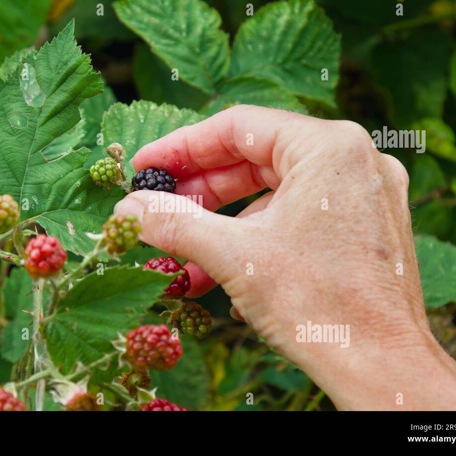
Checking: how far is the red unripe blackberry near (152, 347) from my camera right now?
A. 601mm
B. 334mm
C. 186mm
B. 334mm

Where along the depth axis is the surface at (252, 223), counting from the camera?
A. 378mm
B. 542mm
A. 378mm

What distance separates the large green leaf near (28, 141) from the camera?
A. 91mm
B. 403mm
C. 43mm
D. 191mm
B. 403mm

